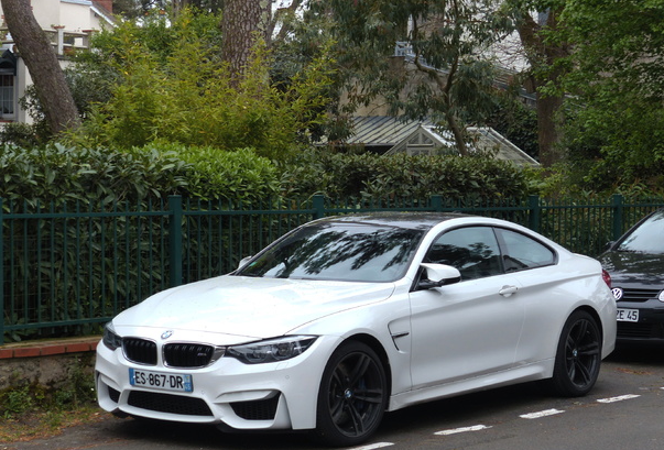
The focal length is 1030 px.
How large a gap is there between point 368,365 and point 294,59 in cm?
2141

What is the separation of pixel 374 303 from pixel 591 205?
847 centimetres

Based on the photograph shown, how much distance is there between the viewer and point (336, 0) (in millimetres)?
21784

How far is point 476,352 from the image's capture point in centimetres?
773

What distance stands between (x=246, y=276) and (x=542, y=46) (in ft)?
61.2

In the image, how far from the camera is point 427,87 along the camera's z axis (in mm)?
22632

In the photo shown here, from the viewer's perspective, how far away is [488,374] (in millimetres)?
7873

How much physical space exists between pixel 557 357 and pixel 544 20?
3066 centimetres

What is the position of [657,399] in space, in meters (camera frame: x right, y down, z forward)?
(2.75, 1.48, 8.70)

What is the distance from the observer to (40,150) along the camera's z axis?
29.4 ft

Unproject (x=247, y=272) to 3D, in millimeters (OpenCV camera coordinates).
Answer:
(-673, 376, 8198)

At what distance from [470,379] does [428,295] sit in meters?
0.79

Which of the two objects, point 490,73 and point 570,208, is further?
point 490,73

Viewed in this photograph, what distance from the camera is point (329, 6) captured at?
2300 centimetres

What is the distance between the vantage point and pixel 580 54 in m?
18.4

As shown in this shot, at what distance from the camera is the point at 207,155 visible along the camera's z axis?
10241mm

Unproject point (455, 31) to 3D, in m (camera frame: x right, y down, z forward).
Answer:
(2.59, -4.08, 21.71)

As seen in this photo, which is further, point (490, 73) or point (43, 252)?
point (490, 73)

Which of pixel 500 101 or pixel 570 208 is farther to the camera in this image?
pixel 500 101

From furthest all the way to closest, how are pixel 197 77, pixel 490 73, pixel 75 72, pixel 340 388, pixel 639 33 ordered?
pixel 75 72
pixel 490 73
pixel 639 33
pixel 197 77
pixel 340 388

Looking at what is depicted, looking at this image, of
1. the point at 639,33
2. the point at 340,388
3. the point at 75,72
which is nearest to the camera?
the point at 340,388

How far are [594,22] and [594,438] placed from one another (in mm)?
11348

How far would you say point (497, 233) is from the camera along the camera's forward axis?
8439 mm
